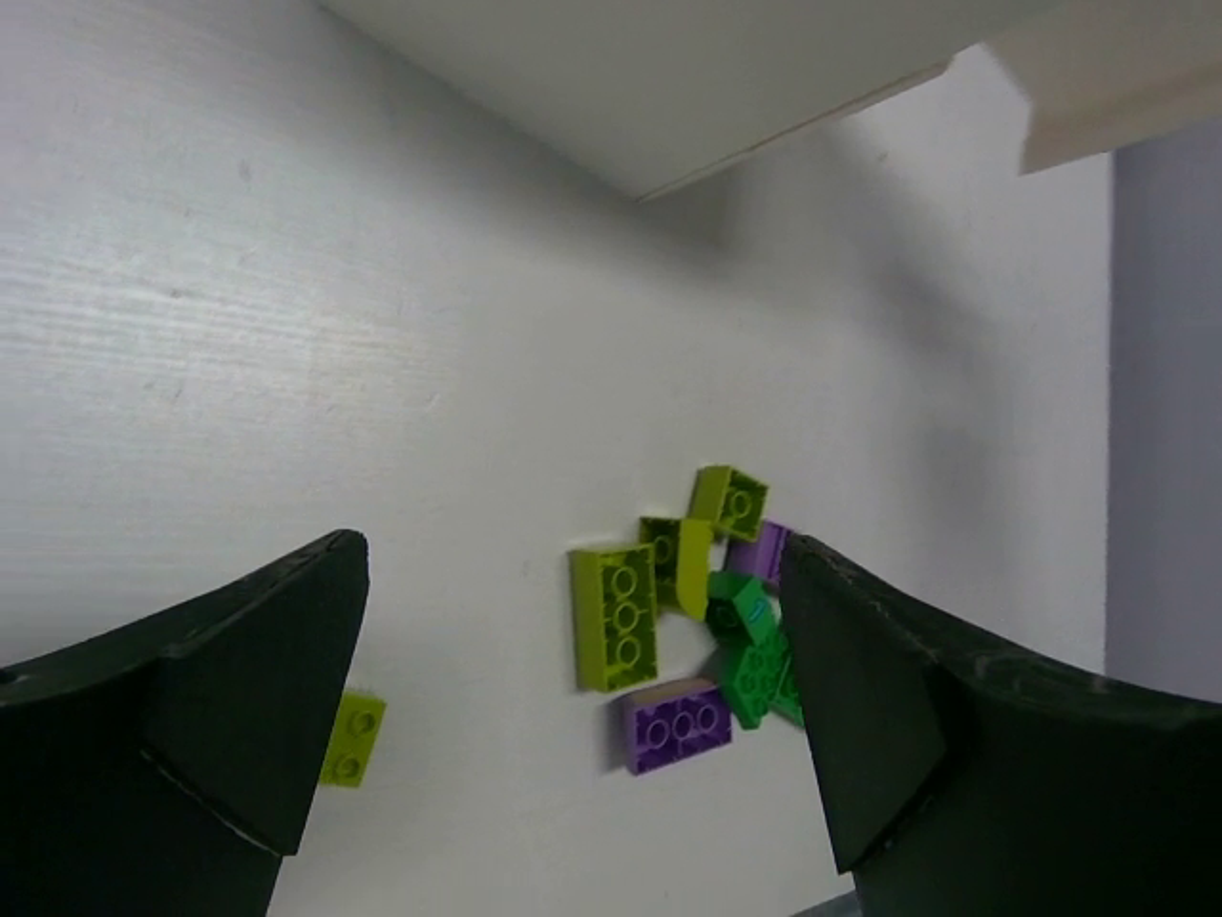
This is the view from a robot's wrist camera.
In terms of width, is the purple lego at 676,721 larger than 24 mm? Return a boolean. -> true
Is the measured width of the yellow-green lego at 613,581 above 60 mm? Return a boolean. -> false
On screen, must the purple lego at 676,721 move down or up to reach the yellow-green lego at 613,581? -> up
